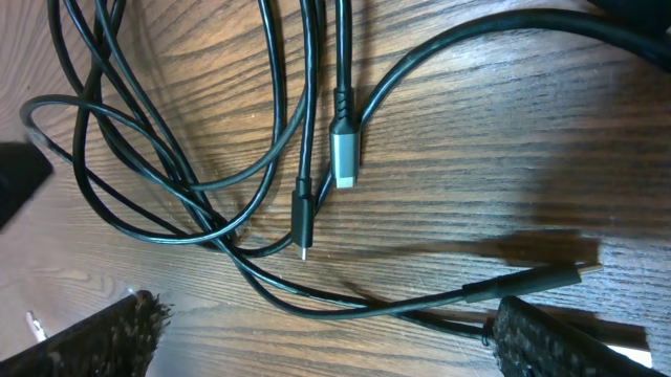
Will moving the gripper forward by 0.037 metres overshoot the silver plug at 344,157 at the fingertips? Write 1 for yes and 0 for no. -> 0
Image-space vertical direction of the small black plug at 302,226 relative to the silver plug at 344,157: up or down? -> down
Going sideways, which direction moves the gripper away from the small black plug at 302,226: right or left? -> right
